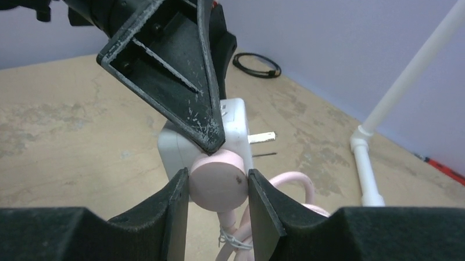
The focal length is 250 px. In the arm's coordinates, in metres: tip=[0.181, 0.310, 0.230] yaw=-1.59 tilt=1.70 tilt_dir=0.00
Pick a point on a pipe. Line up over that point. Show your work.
Pipe: pixel (447, 28)
Where the gripper would land: (220, 169)
Error right in the picture: about 0.339 m
Error up in the picture: about 0.285 m
Picture right, in the arm's axes = (cos(yaw), sin(yaw)) = (cos(-1.59), sin(-1.59)) = (-0.019, -1.000)
Picture up, in the arm's axes = (-sin(yaw), cos(yaw)) = (1.000, -0.019)
Move = error right * picture right + error up * picture up = 0.339 * (-0.019, -1.000) + 0.285 * (1.000, -0.019) = (0.279, -0.344) m
Target = tip + move = (0.181, 0.310) + (0.279, -0.344) = (0.460, -0.034) m
Length of the move = sqrt(0.279^2 + (-0.344)^2) = 0.443 m
Lined up before moving (within 0.02 m)? 0.443 >= 0.02, so no
